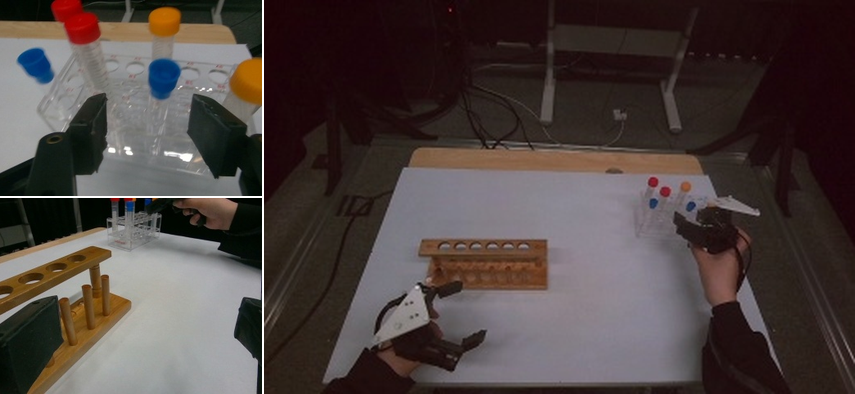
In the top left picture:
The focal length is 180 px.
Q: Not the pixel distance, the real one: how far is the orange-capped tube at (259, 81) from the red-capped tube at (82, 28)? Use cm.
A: It comes to 9.4 centimetres.
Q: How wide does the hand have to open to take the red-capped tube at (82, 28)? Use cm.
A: I'd put it at 1.9 centimetres.
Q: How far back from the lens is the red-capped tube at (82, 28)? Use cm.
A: The depth is 10.3 centimetres.
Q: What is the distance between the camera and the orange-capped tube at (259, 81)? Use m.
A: Its depth is about 0.076 metres.
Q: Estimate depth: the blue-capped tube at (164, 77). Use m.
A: That's 0.090 metres.
